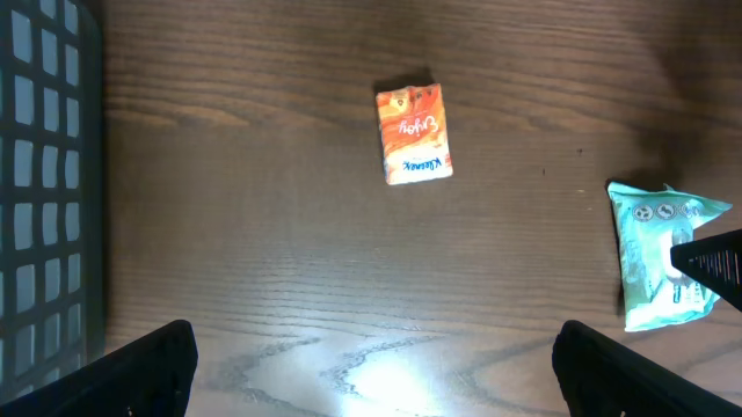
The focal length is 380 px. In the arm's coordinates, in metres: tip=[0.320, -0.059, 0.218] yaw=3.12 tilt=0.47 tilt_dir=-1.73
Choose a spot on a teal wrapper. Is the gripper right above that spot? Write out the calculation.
Teal wrapper: pixel (668, 300)
Spot straight below the gripper: (354, 250)
Gap right in the picture ≈ 0.252 m
Gap up in the picture ≈ -0.036 m
Picture right, in the arm's axes = (cos(yaw), sin(yaw)) = (cos(3.12), sin(3.12)) = (-1.000, 0.022)
Picture up, in the arm's axes = (-sin(yaw), cos(yaw)) = (-0.022, -1.000)
Move = gap right × picture right + gap up × picture up = 0.252 × (-1.000, 0.022) + (-0.036) × (-0.022, -1.000) = (-0.251, 0.042) m
Target = tip + move = (0.320, -0.059) + (-0.251, 0.042) = (0.069, -0.017) m
Distance to move = √((-0.251)² + 0.042²) = 0.254 m
Lined up (within 0.02 m)? 0.254 ≥ 0.02, so no
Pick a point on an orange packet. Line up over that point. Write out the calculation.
Orange packet: pixel (410, 105)
Spot straight below the gripper: (354, 250)
Gap right in the picture ≈ 0.042 m
Gap up in the picture ≈ 0.117 m
Picture right, in the arm's axes = (cos(yaw), sin(yaw)) = (cos(3.12), sin(3.12)) = (-1.000, 0.022)
Picture up, in the arm's axes = (-sin(yaw), cos(yaw)) = (-0.022, -1.000)
Move = gap right × picture right + gap up × picture up = 0.042 × (-1.000, 0.022) + 0.117 × (-0.022, -1.000) = (-0.045, -0.116) m
Target = tip + move = (0.320, -0.059) + (-0.045, -0.116) = (0.275, -0.175) m
Distance to move = √((-0.045)² + (-0.116)²) = 0.124 m
Lined up already (within 0.02 m)? 0.124 ≥ 0.02, so no
